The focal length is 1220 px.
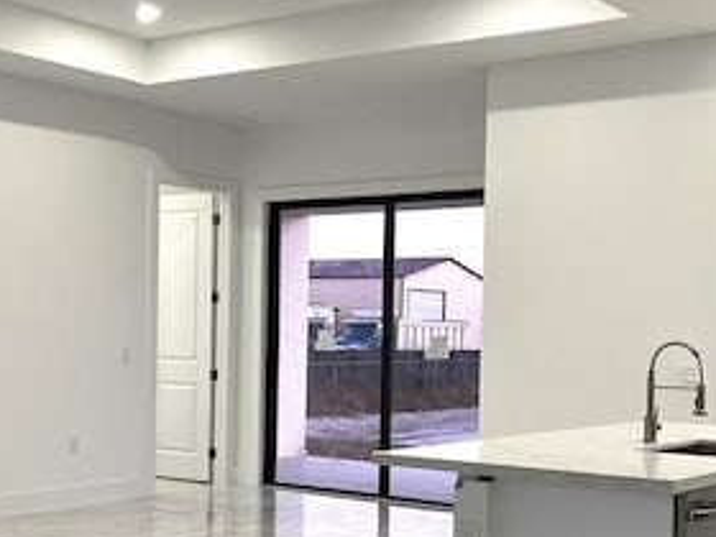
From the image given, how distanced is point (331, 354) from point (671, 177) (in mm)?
3645

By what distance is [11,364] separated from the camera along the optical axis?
790cm

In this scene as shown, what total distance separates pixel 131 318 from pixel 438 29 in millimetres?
3304

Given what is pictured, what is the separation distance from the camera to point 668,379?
22.2ft

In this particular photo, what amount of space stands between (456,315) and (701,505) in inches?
210

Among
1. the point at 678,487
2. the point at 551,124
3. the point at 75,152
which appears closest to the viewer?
the point at 678,487

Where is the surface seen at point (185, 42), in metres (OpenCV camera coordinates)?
(-1.11, -1.45, 7.97)

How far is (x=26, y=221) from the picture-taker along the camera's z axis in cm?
801

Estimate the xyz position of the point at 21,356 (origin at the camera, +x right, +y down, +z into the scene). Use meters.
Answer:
(-2.20, 0.58, 7.97)

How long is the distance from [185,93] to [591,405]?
3506 mm

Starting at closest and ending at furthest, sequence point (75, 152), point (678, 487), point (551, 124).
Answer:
point (678, 487) < point (551, 124) < point (75, 152)

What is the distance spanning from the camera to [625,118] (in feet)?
22.3

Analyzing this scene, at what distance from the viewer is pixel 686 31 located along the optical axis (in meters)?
6.47

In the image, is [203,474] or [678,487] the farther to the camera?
[203,474]

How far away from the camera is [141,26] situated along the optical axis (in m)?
7.76

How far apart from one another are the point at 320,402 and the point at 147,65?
9.82ft

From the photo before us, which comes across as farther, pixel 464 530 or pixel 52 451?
pixel 52 451

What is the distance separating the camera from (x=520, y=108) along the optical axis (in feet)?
23.6

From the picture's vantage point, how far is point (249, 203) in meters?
9.70

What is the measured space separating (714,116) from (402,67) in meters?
1.90

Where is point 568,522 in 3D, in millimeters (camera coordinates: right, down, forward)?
(623, 752, 3555)

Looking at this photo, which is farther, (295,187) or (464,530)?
(295,187)

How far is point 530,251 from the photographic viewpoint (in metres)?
7.11
